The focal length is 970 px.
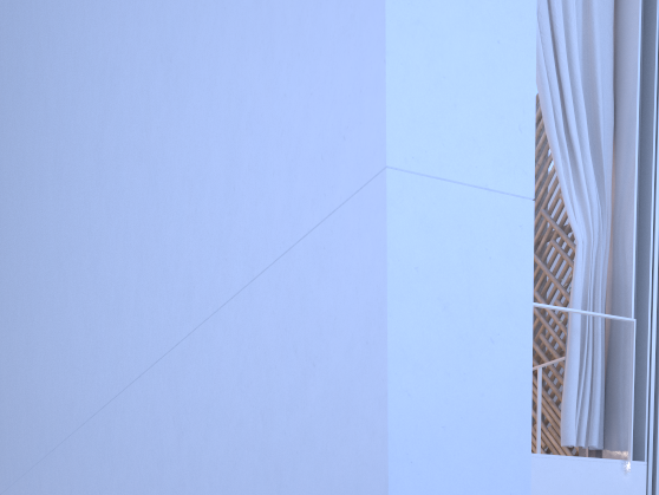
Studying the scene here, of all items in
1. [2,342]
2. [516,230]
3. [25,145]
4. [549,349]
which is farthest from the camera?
[549,349]

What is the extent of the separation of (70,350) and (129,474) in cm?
83

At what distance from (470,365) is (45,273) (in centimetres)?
255

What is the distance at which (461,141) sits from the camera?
4.04ft

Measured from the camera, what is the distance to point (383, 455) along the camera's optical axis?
1.10 metres

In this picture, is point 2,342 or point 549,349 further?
point 549,349

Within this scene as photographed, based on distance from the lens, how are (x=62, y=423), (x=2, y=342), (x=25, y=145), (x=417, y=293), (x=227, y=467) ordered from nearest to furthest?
(x=417, y=293) < (x=227, y=467) < (x=62, y=423) < (x=25, y=145) < (x=2, y=342)

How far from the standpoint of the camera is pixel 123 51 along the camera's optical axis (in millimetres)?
2451

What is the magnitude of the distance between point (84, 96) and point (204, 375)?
4.19 feet

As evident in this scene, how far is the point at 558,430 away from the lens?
6498mm

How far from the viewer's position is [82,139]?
2.89 m

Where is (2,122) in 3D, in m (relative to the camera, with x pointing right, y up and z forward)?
(-1.26, 0.41, 4.51)

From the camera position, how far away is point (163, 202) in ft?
6.83

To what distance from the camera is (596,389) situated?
3688 millimetres

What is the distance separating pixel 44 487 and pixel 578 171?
7.24 ft

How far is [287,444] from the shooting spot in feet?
4.51

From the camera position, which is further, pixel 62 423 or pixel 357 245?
pixel 62 423

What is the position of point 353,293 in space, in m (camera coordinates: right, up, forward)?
(0.03, -0.05, 1.23)

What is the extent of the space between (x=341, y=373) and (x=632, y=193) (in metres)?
2.86

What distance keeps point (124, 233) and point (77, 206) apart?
60 centimetres

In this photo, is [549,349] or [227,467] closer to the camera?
[227,467]

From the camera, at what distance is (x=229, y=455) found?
5.28 ft

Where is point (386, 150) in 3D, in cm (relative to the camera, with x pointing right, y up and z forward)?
(6, 9, 119)
